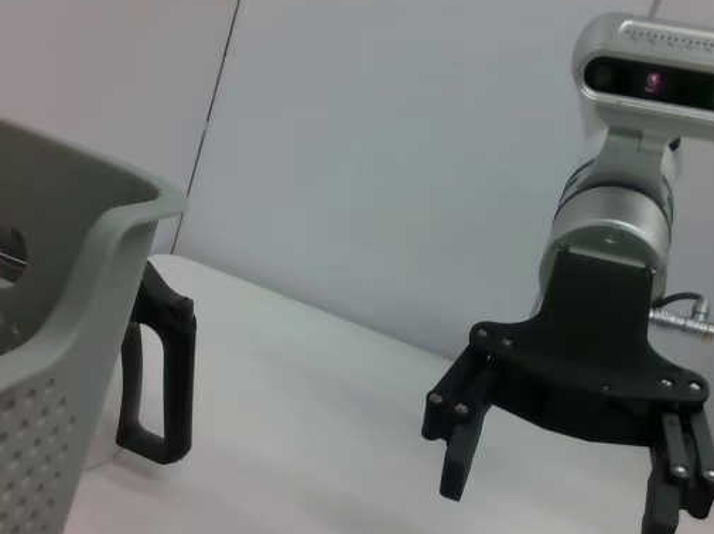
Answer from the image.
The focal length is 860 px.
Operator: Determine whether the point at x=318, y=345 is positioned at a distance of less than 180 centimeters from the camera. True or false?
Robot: true
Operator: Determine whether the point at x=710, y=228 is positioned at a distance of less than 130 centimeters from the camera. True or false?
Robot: true
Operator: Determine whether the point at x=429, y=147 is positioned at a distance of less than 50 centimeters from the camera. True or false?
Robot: false
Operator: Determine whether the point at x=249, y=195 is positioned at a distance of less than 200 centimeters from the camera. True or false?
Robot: true
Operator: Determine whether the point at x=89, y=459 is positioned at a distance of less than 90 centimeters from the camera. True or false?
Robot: true
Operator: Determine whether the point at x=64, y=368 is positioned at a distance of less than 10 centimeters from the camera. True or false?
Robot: false
